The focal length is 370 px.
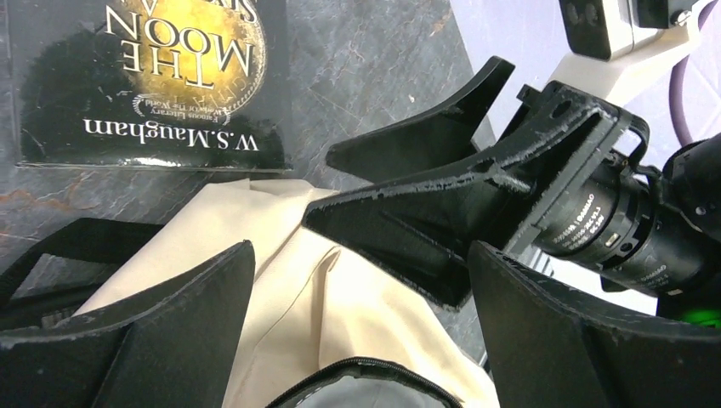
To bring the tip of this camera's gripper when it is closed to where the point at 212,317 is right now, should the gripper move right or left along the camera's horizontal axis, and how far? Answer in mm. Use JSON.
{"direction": "left", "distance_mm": 43}

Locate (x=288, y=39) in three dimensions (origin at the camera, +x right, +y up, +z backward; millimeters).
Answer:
(-62, 132, -292)

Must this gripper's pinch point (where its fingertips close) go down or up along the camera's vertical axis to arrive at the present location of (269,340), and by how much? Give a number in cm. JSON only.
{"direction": "down", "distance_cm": 6.3}

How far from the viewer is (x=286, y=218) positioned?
23.1 centimetres

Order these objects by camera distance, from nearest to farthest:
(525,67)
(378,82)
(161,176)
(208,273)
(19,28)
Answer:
(208,273)
(19,28)
(161,176)
(378,82)
(525,67)

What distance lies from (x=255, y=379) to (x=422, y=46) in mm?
371

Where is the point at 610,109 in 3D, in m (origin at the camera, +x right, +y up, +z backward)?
(0.082, 0.032, -0.123)

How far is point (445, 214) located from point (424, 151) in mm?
83

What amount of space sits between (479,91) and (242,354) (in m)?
0.202

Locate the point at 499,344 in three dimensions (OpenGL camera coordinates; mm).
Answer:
(42, -44, -115)

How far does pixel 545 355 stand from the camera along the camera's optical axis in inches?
3.41

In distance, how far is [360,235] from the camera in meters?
0.163

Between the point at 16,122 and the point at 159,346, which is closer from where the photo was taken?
the point at 159,346

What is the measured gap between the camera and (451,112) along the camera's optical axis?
0.713 feet

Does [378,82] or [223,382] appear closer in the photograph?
[223,382]

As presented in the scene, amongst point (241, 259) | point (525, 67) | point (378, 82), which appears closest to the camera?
point (241, 259)

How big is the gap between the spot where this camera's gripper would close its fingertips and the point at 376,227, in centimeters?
1.5

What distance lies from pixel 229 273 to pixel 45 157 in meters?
0.131

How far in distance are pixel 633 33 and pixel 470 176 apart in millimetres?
91

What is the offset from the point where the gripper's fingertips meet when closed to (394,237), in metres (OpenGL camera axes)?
(0.014, 0.004, -0.012)

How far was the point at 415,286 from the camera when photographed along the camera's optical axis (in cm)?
16.2

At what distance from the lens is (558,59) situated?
0.458 meters

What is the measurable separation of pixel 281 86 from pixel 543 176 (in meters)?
0.195

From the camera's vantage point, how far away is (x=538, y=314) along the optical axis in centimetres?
9.0

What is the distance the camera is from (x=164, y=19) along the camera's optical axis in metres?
0.211

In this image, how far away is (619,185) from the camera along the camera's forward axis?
0.171 meters
